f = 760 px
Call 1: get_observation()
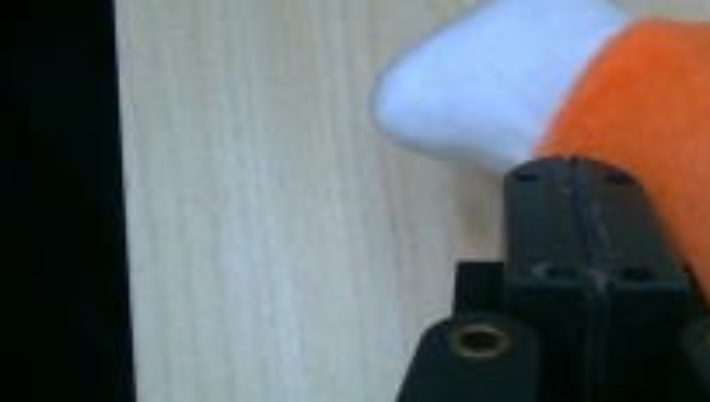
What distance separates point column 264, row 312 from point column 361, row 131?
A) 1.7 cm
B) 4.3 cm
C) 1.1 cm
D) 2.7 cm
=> B
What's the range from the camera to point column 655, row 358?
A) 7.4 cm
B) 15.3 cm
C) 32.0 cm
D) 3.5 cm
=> A
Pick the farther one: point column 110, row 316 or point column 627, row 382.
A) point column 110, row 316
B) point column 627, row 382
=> A
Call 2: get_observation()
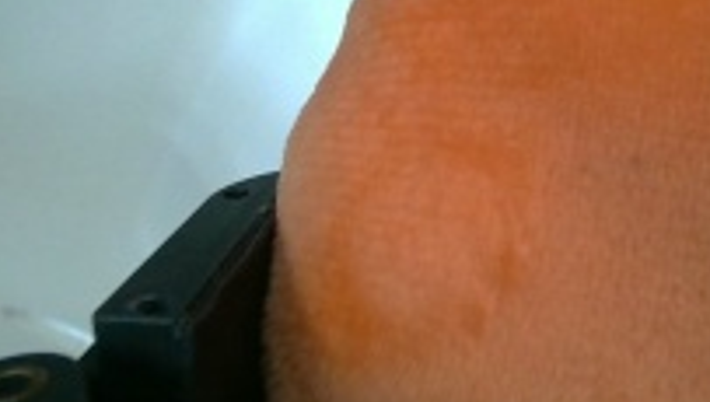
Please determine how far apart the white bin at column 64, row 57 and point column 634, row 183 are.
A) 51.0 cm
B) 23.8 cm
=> B
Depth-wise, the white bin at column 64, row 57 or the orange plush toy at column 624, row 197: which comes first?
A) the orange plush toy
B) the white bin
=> A
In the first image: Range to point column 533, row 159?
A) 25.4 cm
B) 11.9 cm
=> B
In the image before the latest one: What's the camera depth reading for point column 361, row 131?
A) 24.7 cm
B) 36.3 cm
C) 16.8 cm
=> C
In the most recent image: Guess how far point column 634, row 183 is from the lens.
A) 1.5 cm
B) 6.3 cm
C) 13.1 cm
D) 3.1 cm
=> B
